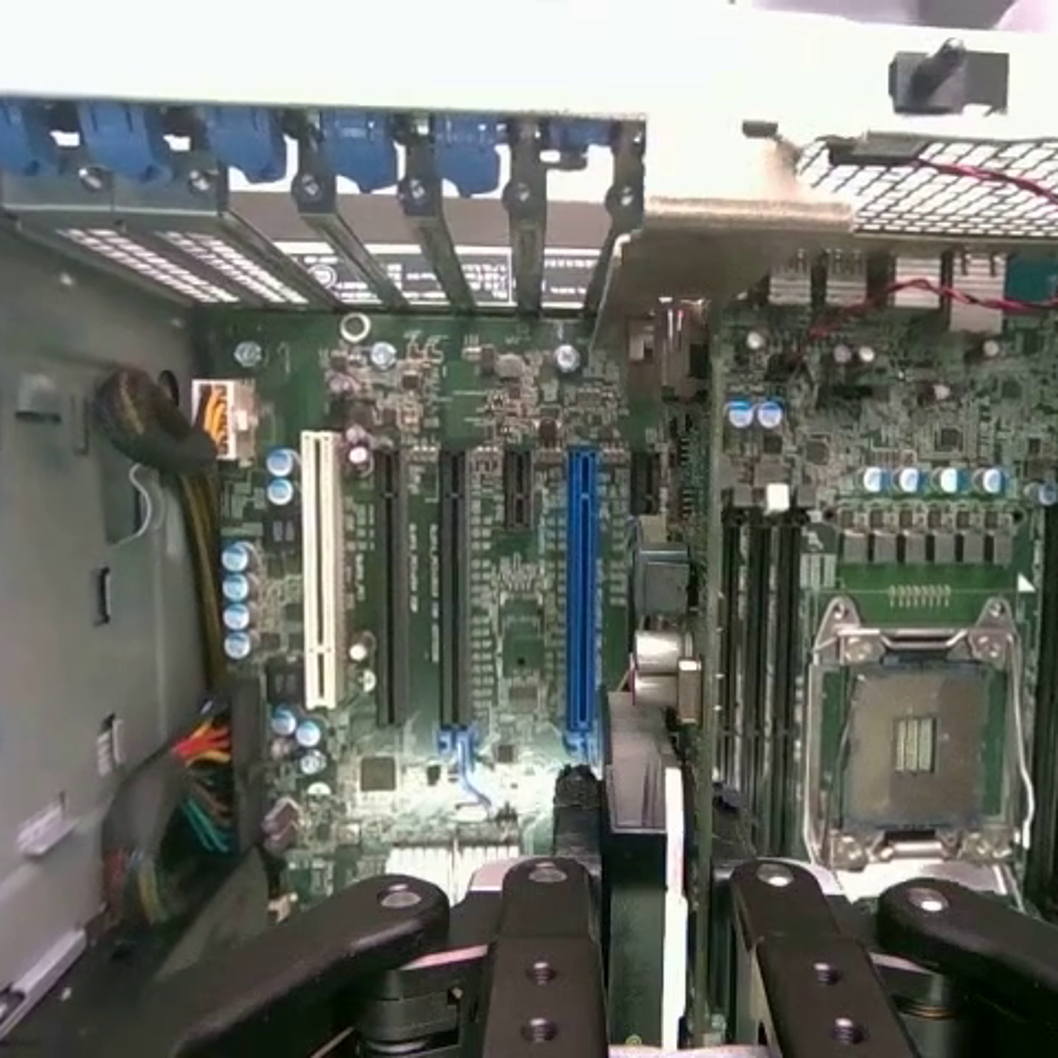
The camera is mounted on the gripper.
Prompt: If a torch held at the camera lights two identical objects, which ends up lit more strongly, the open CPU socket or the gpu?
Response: the gpu

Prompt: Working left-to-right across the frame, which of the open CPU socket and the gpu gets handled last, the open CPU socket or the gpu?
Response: the open CPU socket

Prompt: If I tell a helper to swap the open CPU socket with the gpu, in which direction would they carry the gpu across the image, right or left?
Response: right

